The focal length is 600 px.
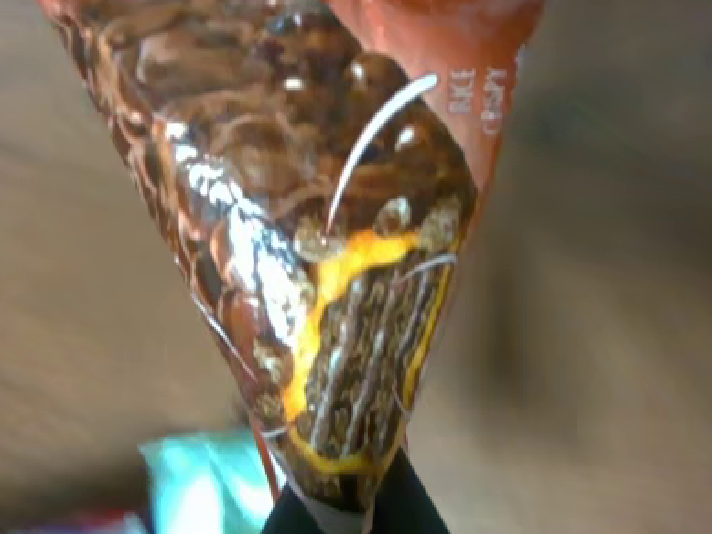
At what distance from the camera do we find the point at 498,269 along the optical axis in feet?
0.815

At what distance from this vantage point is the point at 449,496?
234 mm

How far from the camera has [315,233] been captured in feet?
0.224

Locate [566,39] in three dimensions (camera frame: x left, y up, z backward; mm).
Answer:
(-92, 100, -263)

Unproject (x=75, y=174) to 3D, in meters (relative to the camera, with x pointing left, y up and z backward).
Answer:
(0.144, 0.047, -0.299)

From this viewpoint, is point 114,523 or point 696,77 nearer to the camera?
point 114,523

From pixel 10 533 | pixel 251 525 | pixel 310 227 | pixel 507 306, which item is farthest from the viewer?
pixel 10 533

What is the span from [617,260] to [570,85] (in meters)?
0.079

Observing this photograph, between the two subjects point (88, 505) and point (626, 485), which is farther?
point (88, 505)

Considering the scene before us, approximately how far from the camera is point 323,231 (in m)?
0.068

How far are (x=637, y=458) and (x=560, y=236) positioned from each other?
0.089 meters

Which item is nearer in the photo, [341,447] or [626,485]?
[341,447]

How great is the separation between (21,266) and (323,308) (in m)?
0.281

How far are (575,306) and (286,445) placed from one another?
0.195 m

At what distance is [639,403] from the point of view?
8.98 inches

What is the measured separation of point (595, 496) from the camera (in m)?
0.224

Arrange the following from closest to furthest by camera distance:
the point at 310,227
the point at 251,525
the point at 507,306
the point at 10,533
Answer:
the point at 310,227, the point at 251,525, the point at 507,306, the point at 10,533

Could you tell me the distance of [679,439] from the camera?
0.223 meters

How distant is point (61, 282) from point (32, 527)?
114mm

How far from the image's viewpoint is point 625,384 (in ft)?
0.755

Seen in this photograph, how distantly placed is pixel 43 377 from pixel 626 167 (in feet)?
0.918

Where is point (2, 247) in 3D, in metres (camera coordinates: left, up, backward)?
(0.182, 0.010, -0.299)

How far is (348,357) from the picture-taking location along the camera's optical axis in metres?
0.068
